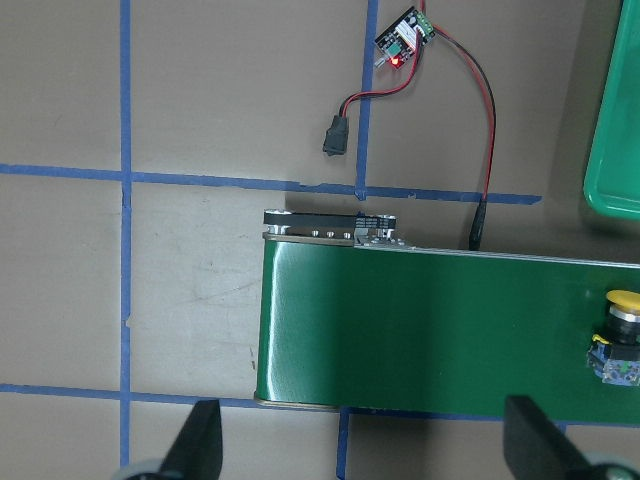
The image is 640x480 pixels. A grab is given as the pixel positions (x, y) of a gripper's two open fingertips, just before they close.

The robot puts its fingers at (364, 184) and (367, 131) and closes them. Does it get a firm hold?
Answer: No

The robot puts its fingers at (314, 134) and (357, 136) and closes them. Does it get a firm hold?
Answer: Yes

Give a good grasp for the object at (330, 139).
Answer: [[312, 134], [357, 136]]

